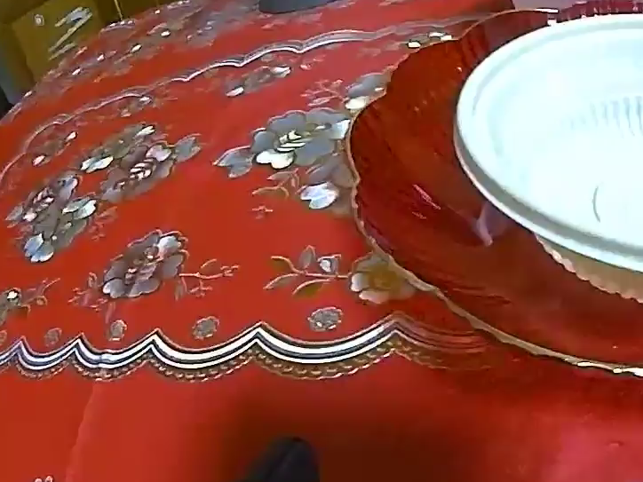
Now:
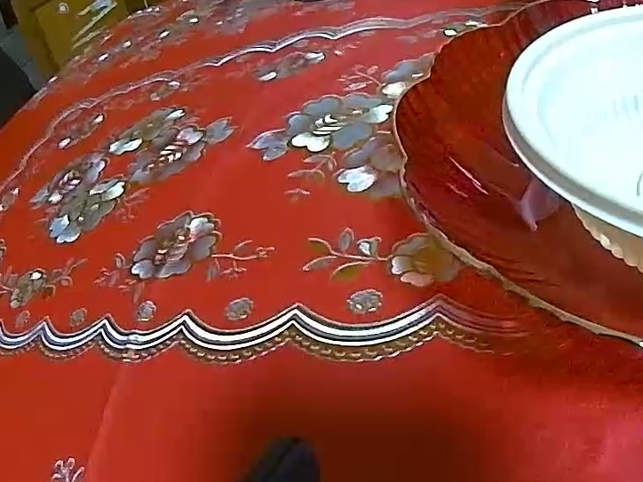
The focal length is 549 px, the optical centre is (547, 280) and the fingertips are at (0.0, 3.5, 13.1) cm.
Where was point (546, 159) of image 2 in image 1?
[494, 179]
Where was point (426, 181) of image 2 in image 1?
[378, 202]
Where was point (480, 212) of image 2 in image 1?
[435, 230]
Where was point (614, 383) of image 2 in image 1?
[566, 399]
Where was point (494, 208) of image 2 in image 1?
[448, 225]
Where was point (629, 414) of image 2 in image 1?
[581, 428]
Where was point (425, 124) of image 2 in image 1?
[380, 143]
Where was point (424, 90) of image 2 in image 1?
[379, 108]
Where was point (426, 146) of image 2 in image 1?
[380, 166]
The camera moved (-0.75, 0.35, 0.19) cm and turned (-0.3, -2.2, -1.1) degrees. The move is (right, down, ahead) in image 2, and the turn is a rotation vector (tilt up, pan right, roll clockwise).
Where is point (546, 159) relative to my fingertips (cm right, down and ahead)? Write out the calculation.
Same point in image 1: (494, 179)
Lens distortion: small
With the camera's turn undone = (494, 179) rotated by (0.3, 2.2, 1.1) degrees = (517, 176)
Shift in x = 517 - 546 = -29 px
Pixels from centre = 517 - 547 = -30 px
Depth = (focal length * move right - pixels from centre * move ahead) / shift = (549 * (-0.75) - (-30) * 0.19) / (-29) = (-411.75 - (-5.7)) / (-29) = -406.05 / (-29) = 14.0 cm
Right of the camera = (x - centre x) * depth / focal length = (546 - 547) * 14.0 / 549 = 0.0 cm
Down from the camera = (y - centre y) * depth / focal length = (159 - 280) * 14.0 / 549 = -3.1 cm
From the fingertips = (right, down, depth) - fingertips = (0.0, -3.1, 14.0) - (0.0, 3.5, 13.1) = (0.0, -6.6, 0.9) cm
Between the fingers? no
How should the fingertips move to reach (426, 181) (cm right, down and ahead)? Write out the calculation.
Same point in image 1: (378, 202)
Lens distortion: too large to triangulate
Depth: about 13.9 cm
Right of the camera: about -3.2 cm
Down from the camera: about -2.6 cm
From the fingertips = (right, down, depth) - fingertips = (-3.2, -2.6, 13.9) - (0.0, 3.5, 13.1) = (-3.2, -6.1, 0.8) cm
Between the fingers? no
